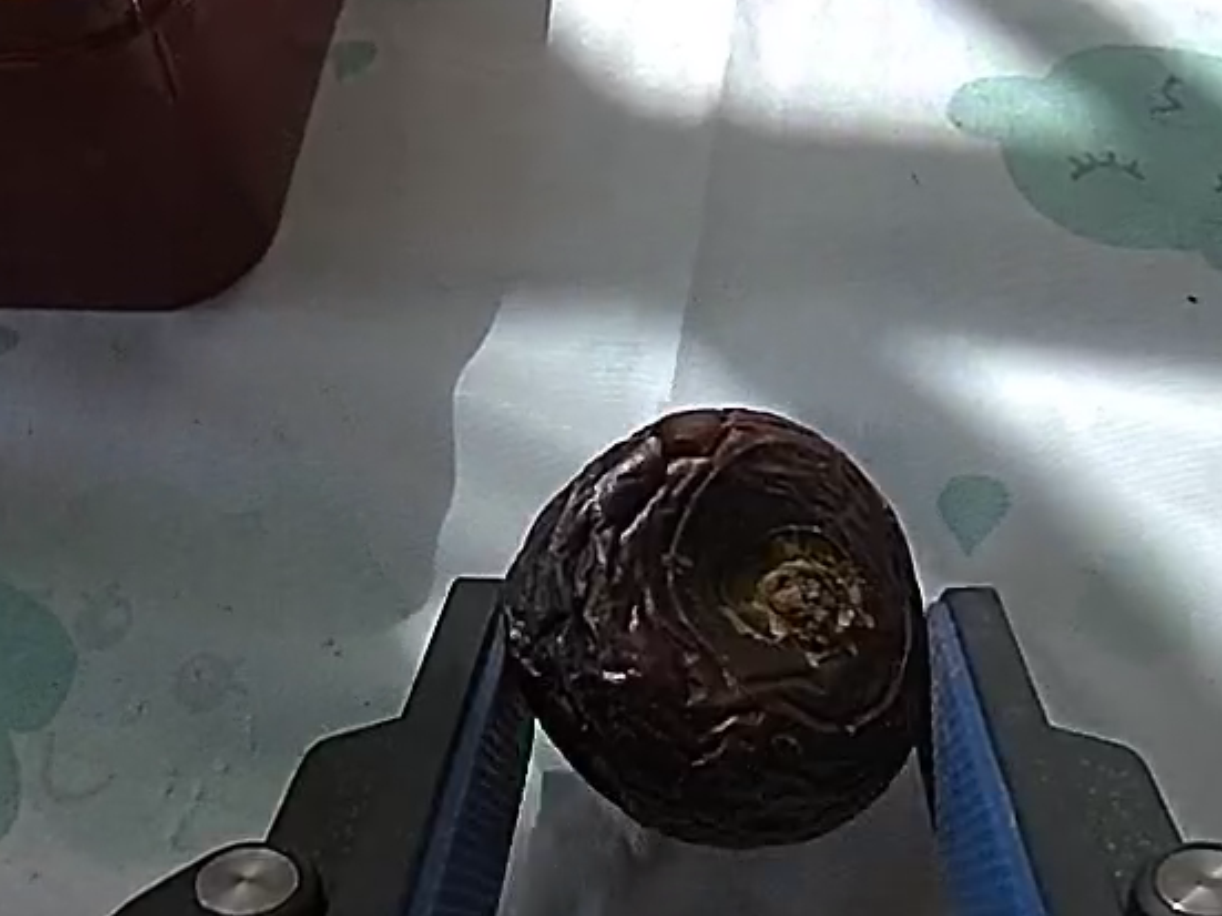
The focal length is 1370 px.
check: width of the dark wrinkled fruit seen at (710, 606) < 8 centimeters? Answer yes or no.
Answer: yes
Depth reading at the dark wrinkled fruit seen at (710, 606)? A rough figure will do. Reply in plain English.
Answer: The camera is separated from the dark wrinkled fruit seen at (710, 606) by 11 centimeters.
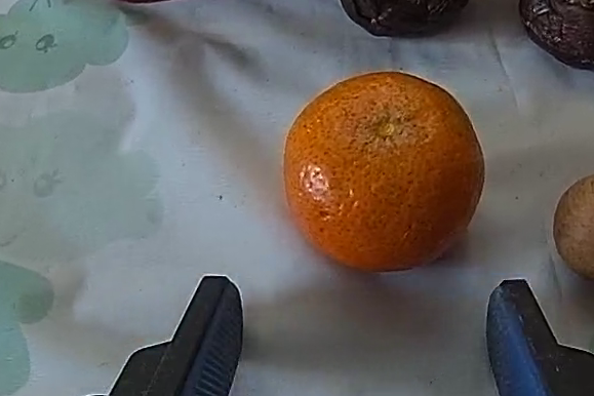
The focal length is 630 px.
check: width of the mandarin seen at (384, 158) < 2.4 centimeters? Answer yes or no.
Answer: no
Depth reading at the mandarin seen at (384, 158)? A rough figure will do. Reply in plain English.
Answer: The camera is separated from the mandarin seen at (384, 158) by 12 centimeters.
